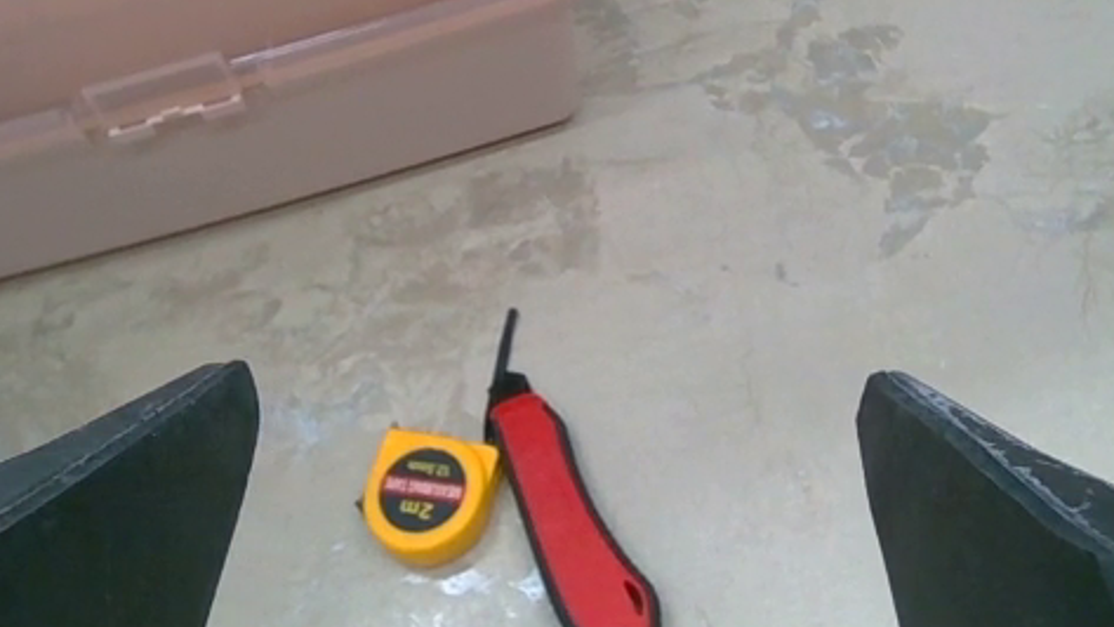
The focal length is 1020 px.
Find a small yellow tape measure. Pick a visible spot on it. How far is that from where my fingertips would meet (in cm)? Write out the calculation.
Where the fingertips would meet: at (556, 387), depth ≈ 14.8 cm
Small yellow tape measure: at (429, 486), depth ≈ 45.8 cm
Forward = object depth - fingertip depth = 45.8 - 14.8 = 31.0 cm
Right of the fingertips ≈ -7.2 cm
Down from the fingertips ≈ 9.6 cm
Distance = sqrt(forward^2 + right^2 + down^2) = sqrt(31.0^2 + (-7.2)^2 + 9.6^2) = 33.2 cm
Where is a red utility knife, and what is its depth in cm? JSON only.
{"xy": [604, 597], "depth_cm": 41.8}
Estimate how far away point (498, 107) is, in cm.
57.7
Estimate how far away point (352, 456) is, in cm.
49.5
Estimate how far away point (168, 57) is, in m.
0.489
